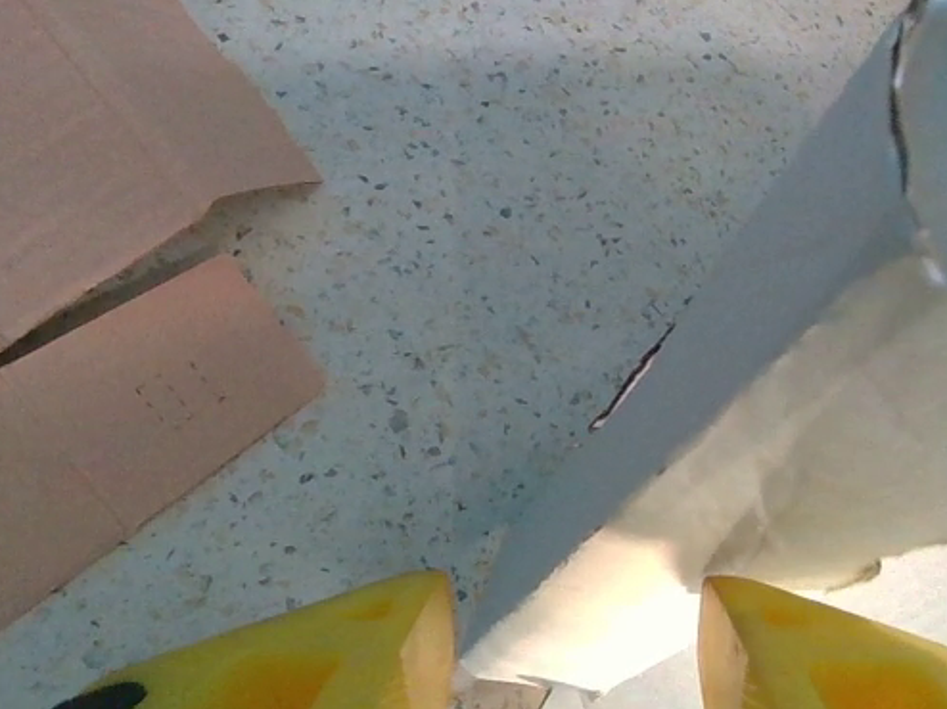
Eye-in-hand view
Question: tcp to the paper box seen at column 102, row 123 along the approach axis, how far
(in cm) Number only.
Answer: 6.9

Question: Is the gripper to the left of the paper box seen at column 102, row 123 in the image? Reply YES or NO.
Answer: NO.

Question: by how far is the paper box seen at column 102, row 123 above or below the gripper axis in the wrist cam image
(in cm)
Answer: up: 4.7

